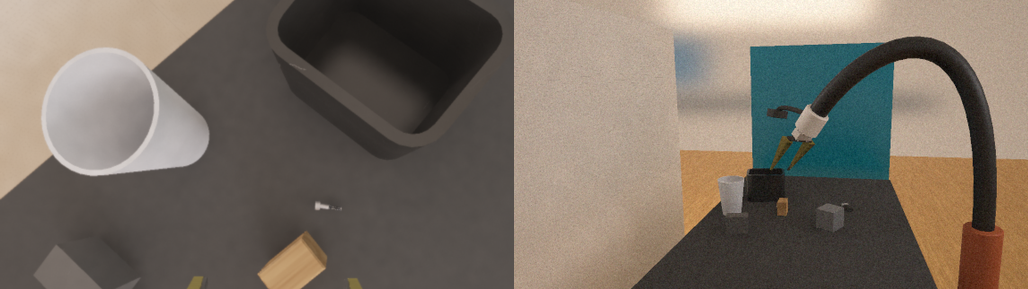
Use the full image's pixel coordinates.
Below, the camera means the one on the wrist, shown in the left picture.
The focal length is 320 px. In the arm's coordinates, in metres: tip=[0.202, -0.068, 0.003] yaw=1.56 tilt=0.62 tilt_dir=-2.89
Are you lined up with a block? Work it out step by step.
Block: at (293, 268)
Going straight down, the gripper lands at: (298, 245)
Error right in the image: about -0.004 m
Error up in the image: about -0.015 m
Image right, in the arm's axes = (cos(yaw), sin(yaw)) = (cos(1.56), sin(1.56)) = (0.011, 1.000)
Image up, in the arm's axes = (-sin(yaw), cos(yaw)) = (-1.000, 0.011)
Move = error right * image right + error up * image up = -0.004 * (0.011, 1.000) + (-0.015) * (-1.000, 0.011) = (0.015, -0.004) m
Goal = tip + move = (0.202, -0.068) + (0.015, -0.004) = (0.217, -0.072) m
Length of the move = sqrt(0.015^2 + (-0.004)^2) = 0.016 m
Lined up (within 0.02 m)? 0.016 < 0.02, so yes
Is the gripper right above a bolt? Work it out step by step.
Bolt: at (325, 206)
Going straight down, the gripper lands at: (298, 245)
Error right in the image: about 0.018 m
Error up in the image: about 0.026 m
Image right, in the arm's axes = (cos(yaw), sin(yaw)) = (cos(1.56), sin(1.56)) = (0.011, 1.000)
Image up, in the arm's axes = (-sin(yaw), cos(yaw)) = (-1.000, 0.011)
Move = error right * image right + error up * image up = 0.018 * (0.011, 1.000) + 0.026 * (-1.000, 0.011) = (-0.026, 0.018) m
Goal = tip + move = (0.202, -0.068) + (-0.026, 0.018) = (0.176, -0.050) m
Length of the move = sqrt((-0.026)^2 + 0.018^2) = 0.032 m
Lined up (within 0.02 m)? 0.032 >= 0.02, so no
